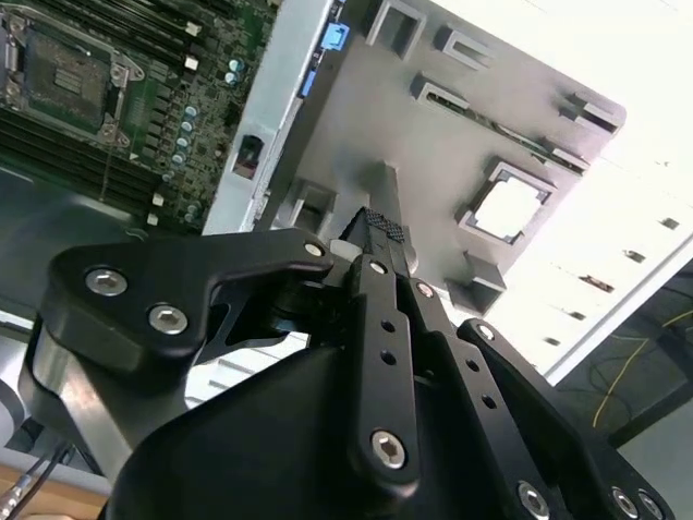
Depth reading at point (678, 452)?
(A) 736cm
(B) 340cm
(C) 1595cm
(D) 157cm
D
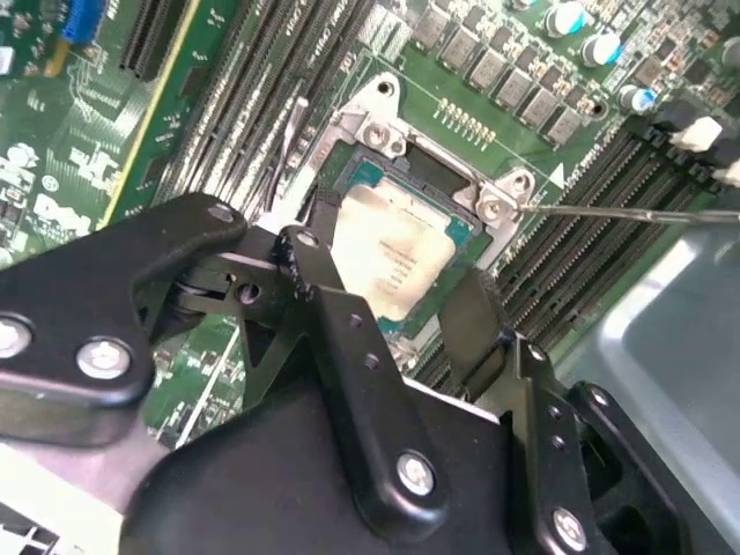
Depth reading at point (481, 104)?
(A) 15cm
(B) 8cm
A
